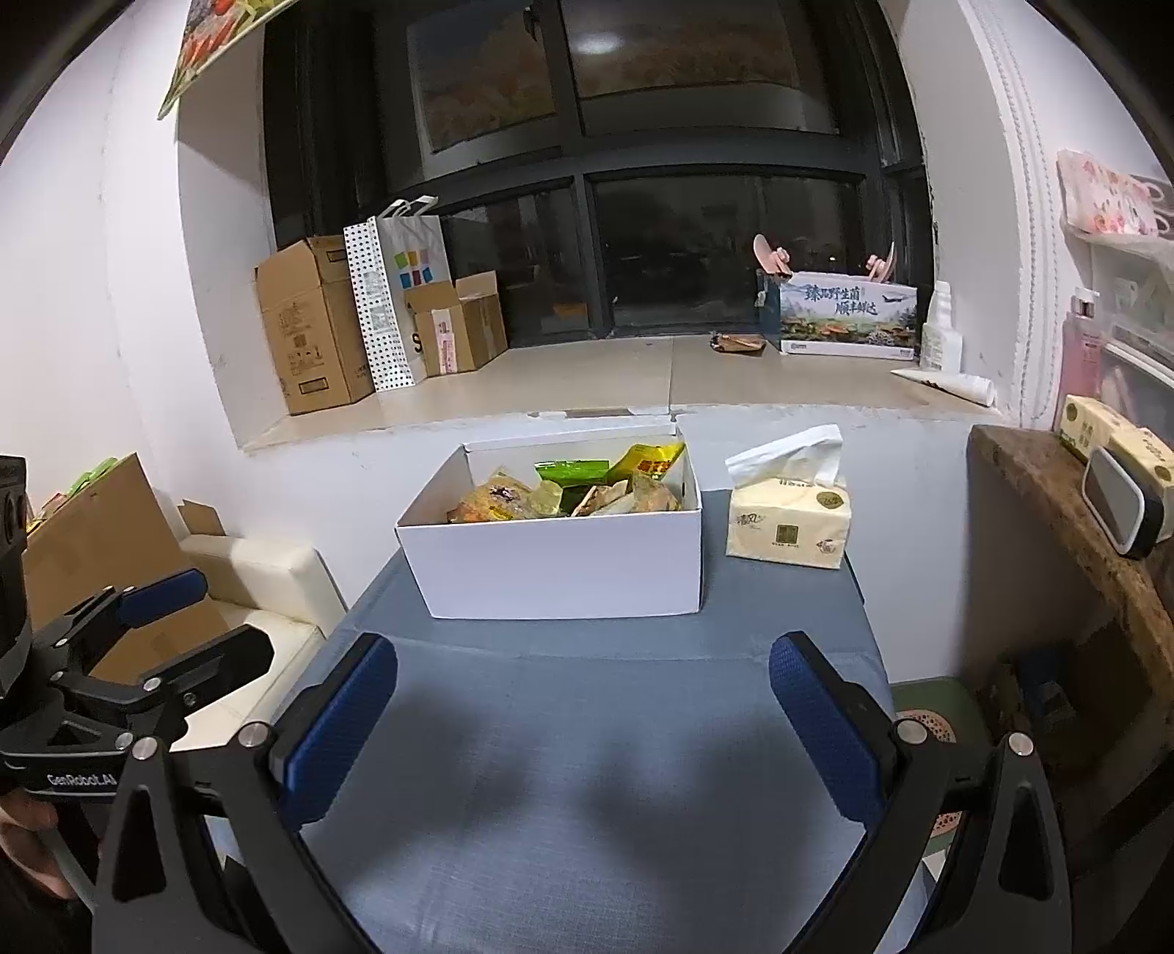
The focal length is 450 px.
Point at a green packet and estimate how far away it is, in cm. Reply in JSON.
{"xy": [560, 472], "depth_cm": 48.9}
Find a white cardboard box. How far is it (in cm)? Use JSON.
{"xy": [633, 564], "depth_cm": 40.1}
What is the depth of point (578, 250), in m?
0.977
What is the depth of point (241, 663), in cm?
11.3
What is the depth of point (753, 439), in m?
0.567
